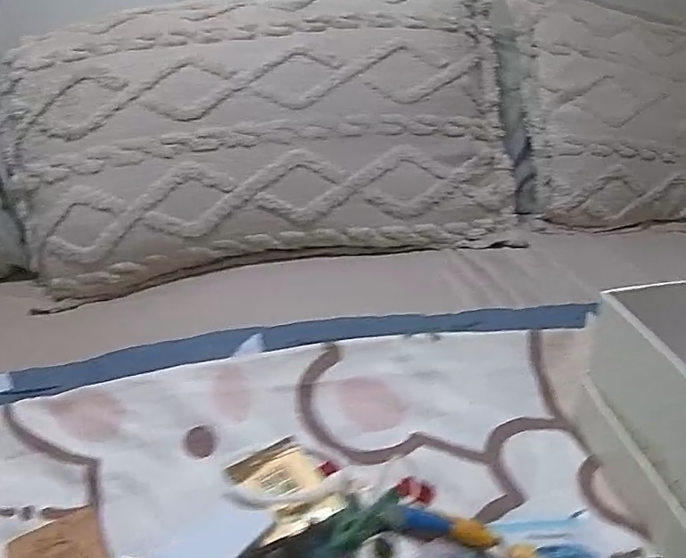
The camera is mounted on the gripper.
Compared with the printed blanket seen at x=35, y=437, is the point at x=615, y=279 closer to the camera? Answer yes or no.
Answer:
no
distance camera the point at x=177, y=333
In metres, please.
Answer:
0.560 metres
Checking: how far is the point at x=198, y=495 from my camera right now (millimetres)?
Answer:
327 millimetres
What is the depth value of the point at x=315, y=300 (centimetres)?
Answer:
60.0 centimetres
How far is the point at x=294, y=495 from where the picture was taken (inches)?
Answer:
11.5 inches
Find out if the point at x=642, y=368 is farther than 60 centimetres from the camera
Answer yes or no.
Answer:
no
